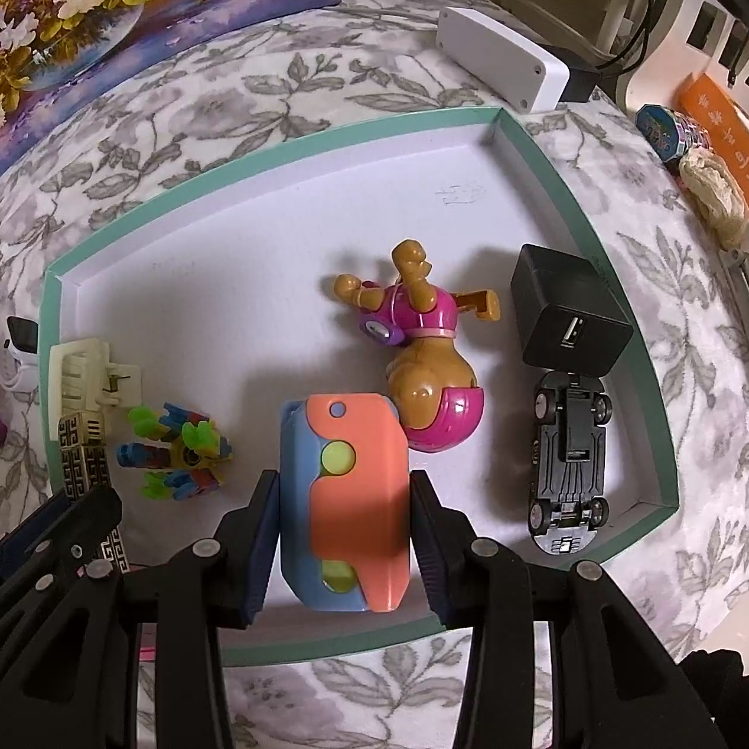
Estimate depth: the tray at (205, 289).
Approximately 17.3 centimeters
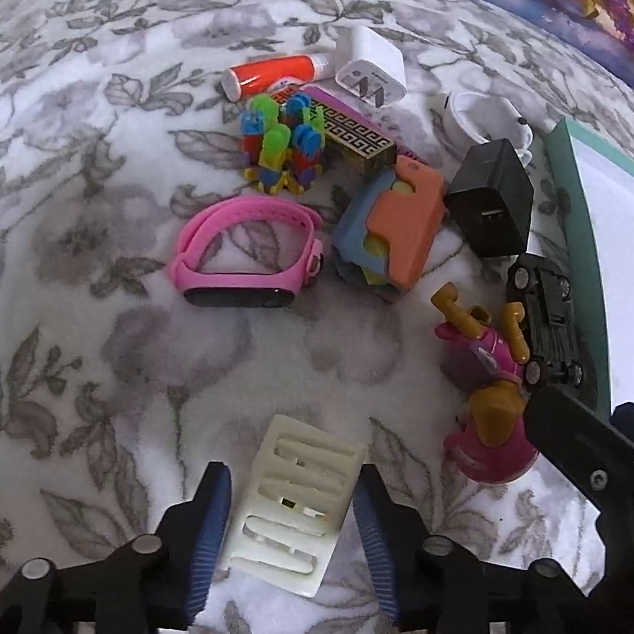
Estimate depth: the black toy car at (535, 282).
Approximately 14.5 centimeters
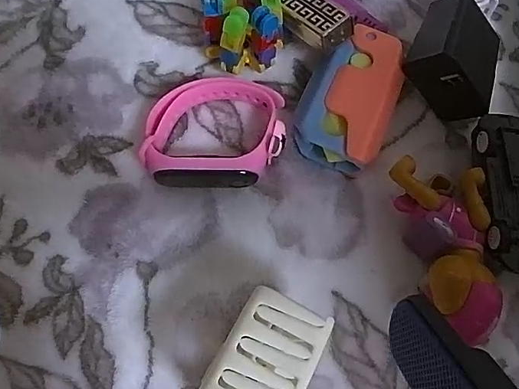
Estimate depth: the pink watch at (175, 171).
Approximately 19.6 centimeters
